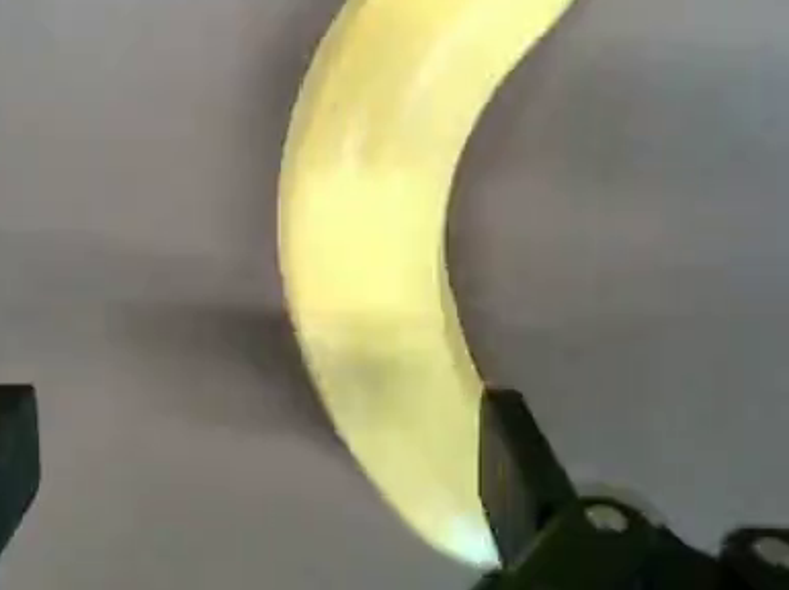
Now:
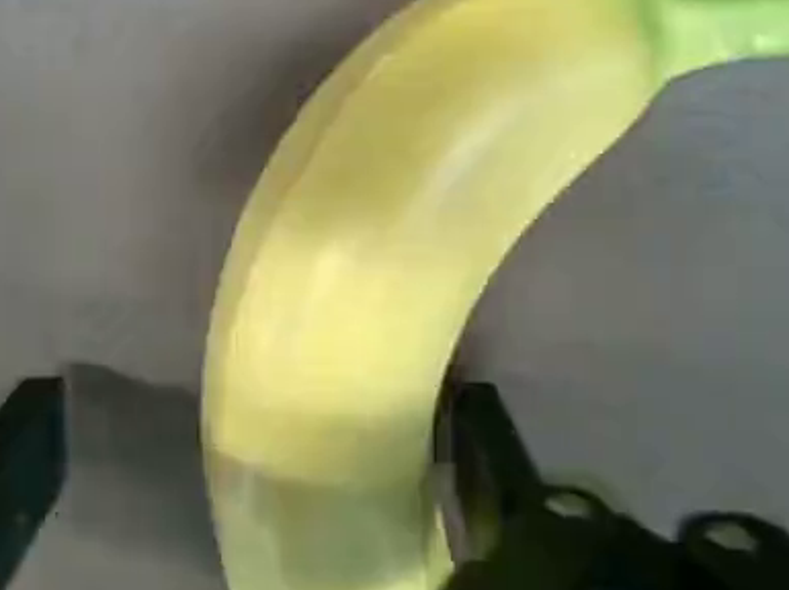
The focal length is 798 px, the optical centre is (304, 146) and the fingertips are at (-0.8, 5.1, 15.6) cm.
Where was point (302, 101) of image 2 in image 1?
[317, 44]
